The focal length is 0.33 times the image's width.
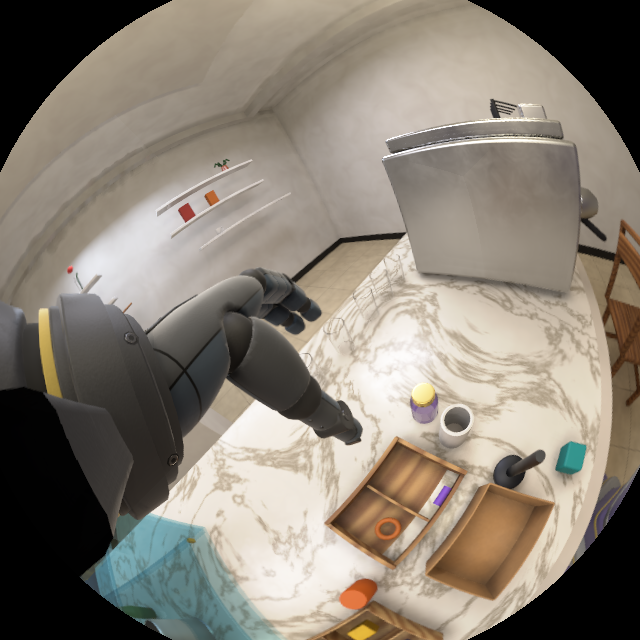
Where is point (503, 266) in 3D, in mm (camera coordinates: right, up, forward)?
(532, 155, 440)

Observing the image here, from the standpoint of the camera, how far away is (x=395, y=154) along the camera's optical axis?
1.444 feet

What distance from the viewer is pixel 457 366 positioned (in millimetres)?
400

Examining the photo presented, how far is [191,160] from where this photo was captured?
2032 mm

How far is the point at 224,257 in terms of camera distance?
277.1cm

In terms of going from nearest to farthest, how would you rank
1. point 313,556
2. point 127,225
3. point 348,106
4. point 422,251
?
point 313,556
point 422,251
point 127,225
point 348,106

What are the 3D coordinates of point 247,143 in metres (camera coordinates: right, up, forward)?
(-1.181, 2.874, 2.473)

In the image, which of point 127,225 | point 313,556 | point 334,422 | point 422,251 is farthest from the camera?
point 127,225

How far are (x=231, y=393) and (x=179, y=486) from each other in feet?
6.132

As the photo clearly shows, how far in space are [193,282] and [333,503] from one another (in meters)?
2.986

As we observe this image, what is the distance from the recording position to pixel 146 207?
1841mm

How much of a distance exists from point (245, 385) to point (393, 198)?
11.431 feet

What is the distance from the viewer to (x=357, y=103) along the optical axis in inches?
71.08

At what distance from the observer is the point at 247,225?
2888 millimetres

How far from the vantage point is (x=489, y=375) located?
1.119ft

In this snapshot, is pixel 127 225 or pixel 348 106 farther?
pixel 348 106

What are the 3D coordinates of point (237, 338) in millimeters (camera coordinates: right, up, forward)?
(-28, -6, 67)

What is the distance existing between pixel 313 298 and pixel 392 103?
2.996 m

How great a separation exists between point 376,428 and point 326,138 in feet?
12.579

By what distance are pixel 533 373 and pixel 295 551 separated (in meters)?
0.602

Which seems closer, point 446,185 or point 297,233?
point 446,185

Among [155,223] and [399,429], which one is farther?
[155,223]

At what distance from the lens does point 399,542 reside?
193 millimetres
